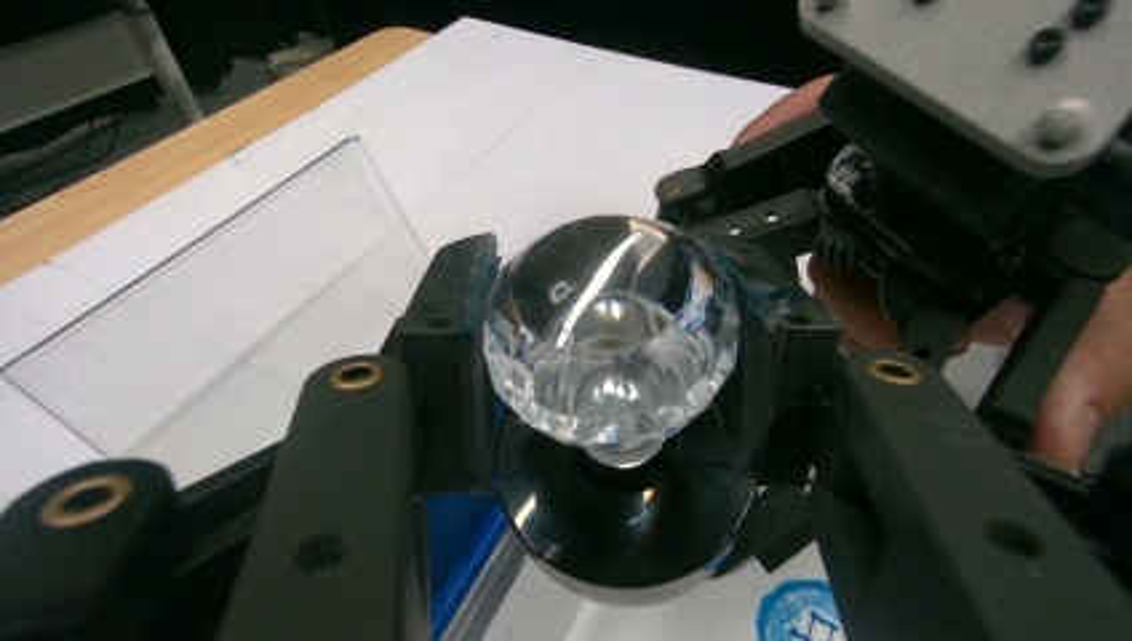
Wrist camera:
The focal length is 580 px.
* **object width the faceted crystal knob at x=610, y=327:** 0.039 m.
* **the black disc at x=626, y=527 distance from viewpoint:** 0.096 m.
* **nearer the camera, the round stamp at x=807, y=615 or the faceted crystal knob at x=610, y=327:** The faceted crystal knob.
